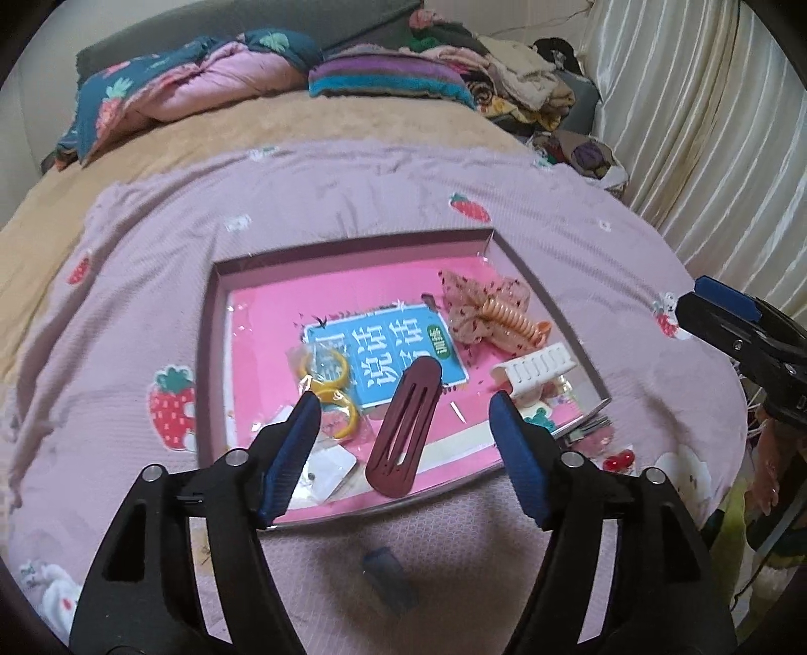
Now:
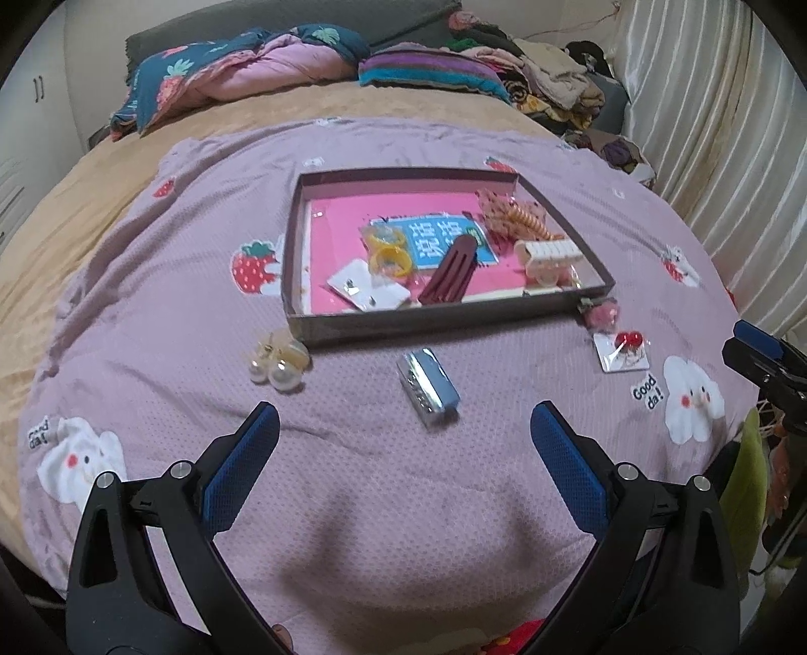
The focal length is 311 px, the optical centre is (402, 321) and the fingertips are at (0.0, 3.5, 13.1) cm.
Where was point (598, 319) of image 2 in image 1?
[587, 448]
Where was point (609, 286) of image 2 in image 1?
[605, 403]
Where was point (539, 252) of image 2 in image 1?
[523, 378]
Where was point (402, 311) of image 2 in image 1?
[344, 508]
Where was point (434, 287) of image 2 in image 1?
[385, 448]
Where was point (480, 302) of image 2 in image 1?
[445, 481]
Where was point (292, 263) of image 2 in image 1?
[208, 410]
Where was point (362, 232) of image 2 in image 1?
[291, 360]
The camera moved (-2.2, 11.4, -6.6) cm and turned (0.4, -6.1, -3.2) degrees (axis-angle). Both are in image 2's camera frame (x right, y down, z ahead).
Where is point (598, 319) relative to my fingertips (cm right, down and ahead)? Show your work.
Match in image 1: (587, 448)
Lens distortion: too large to triangulate
Estimated depth ≈ 24.9 cm
Right of the camera ≈ 18.3 cm
Down from the camera ≈ -0.2 cm
From the fingertips = (right, down, depth) - fingertips = (18.3, -0.2, 24.9) - (0.0, 3.5, 13.1) = (18.3, -3.7, 11.8) cm
Between the fingers? no
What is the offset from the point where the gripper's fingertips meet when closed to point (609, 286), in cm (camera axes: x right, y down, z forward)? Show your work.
Match in image 1: (605, 403)
Lens distortion: too large to triangulate
Estimated depth ≈ 25.4 cm
Right of the camera ≈ 20.2 cm
Down from the camera ≈ -3.4 cm
From the fingertips = (right, down, depth) - fingertips = (20.2, -3.4, 25.4) - (0.0, 3.5, 13.1) = (20.2, -6.9, 12.3) cm
Between the fingers? no
